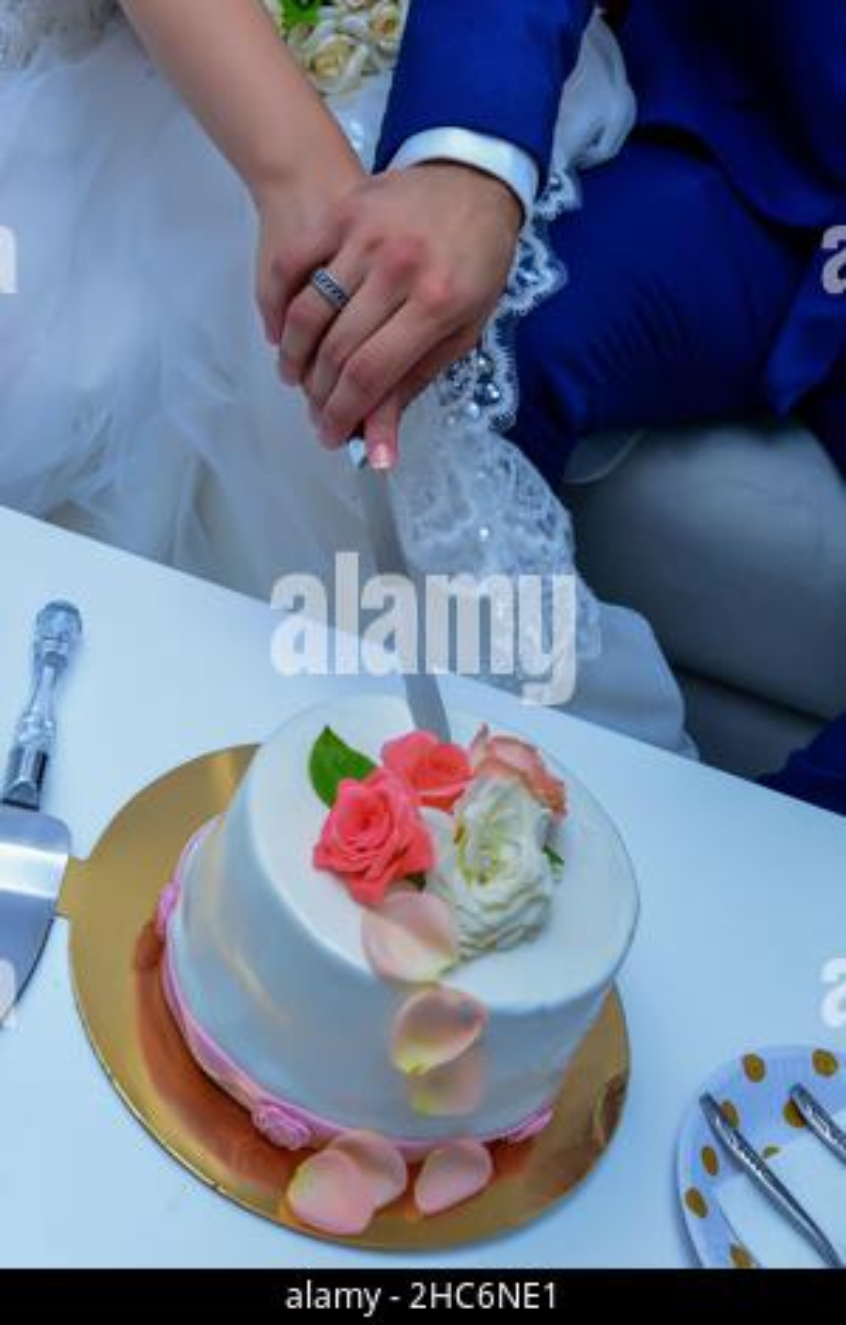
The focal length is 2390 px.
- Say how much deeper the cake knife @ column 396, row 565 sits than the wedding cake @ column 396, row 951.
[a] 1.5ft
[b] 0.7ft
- a
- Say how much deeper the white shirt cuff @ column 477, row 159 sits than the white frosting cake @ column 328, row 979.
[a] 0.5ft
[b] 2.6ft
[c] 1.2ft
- c
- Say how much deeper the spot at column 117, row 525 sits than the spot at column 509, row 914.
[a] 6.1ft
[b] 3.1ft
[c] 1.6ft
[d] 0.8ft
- c
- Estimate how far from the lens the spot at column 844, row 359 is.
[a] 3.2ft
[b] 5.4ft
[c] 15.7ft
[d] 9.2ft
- b
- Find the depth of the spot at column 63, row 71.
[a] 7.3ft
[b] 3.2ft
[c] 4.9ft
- c
